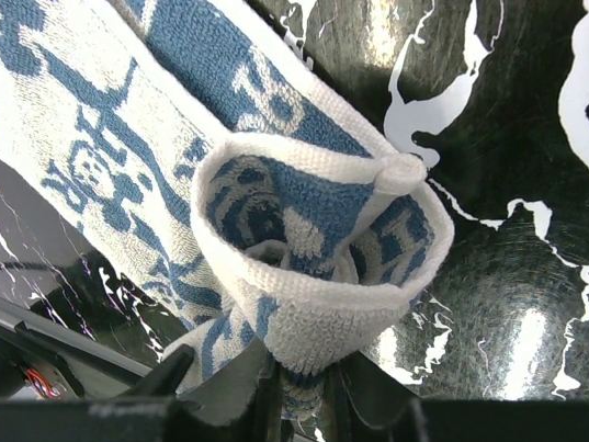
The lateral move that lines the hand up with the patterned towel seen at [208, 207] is 2.4 cm left.
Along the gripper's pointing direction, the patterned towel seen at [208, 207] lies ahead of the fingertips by 0.5 cm.
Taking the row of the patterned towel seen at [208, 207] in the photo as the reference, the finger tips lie below it.
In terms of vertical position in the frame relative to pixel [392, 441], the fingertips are further up.
